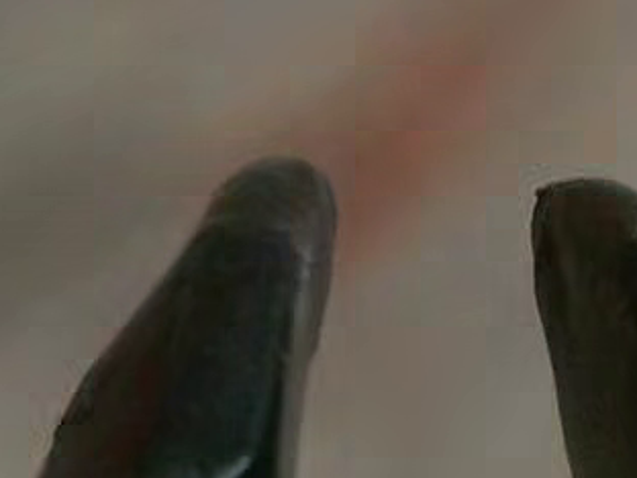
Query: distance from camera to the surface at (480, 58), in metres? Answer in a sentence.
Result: It's 0.144 m away.
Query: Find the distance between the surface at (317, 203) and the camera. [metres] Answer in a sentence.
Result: It's 0.081 m away.
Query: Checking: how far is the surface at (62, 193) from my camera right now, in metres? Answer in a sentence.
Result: The surface at (62, 193) sits about 0.182 m away.
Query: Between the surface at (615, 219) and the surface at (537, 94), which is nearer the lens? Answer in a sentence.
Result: The surface at (615, 219) is closest.
